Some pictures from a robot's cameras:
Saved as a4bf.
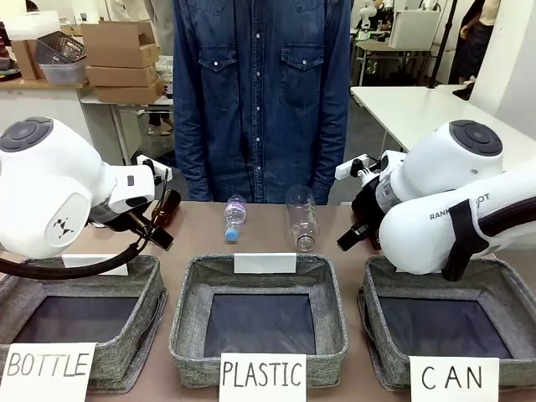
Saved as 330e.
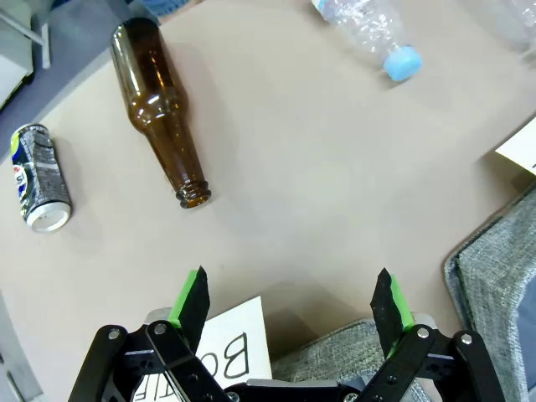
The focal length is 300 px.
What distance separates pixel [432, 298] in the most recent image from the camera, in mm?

It's about 219 mm away.

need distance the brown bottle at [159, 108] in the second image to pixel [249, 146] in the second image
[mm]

Estimated: 82 mm.

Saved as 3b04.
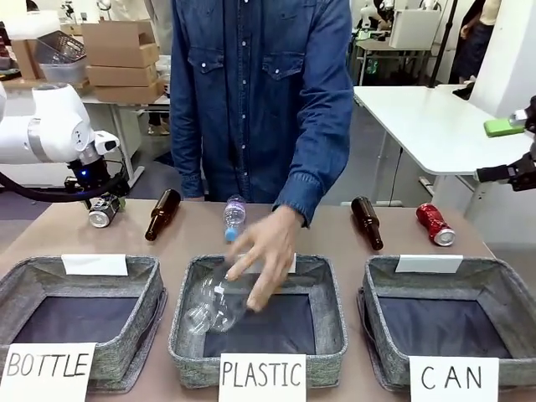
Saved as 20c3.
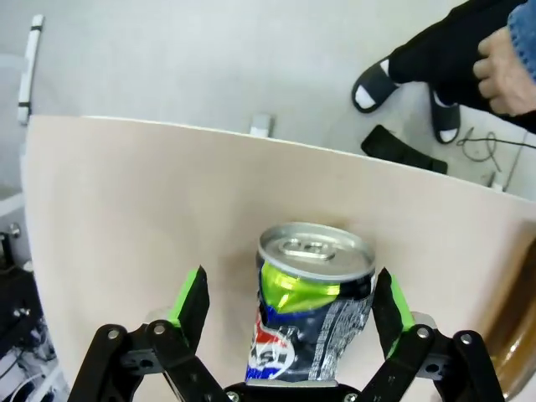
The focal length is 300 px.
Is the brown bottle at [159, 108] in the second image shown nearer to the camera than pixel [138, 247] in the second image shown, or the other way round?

The brown bottle at [159, 108] in the second image shown is closer to the camera.

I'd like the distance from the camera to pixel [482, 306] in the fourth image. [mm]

The camera is 163 mm from pixel [482, 306] in the fourth image.

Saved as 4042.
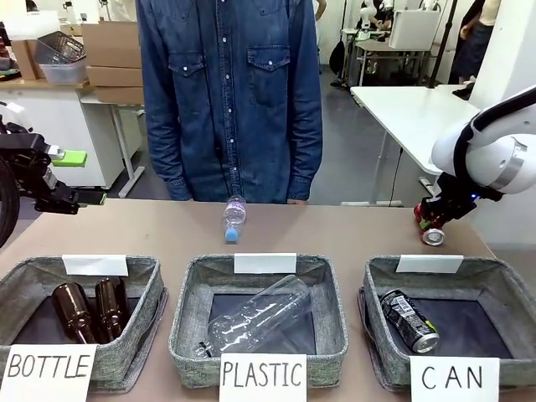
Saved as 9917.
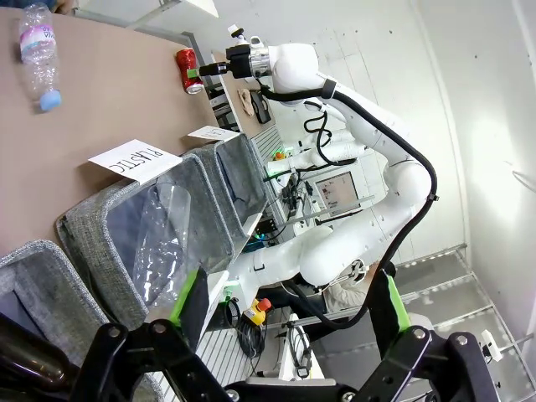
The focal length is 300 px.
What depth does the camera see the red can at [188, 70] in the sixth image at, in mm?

It's roughly 780 mm from the lens.

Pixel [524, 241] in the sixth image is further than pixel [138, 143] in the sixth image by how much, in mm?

Close to 1560 mm.

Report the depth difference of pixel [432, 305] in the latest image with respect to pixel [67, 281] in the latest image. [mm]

Pixel [432, 305] in the latest image is 2889 mm farther back.

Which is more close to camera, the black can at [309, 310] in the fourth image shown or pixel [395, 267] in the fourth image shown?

That's the black can at [309, 310] in the fourth image shown.

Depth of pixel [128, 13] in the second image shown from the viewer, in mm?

Somewhere near 1075 mm.

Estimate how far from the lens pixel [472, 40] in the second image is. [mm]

The depth is 229 mm.

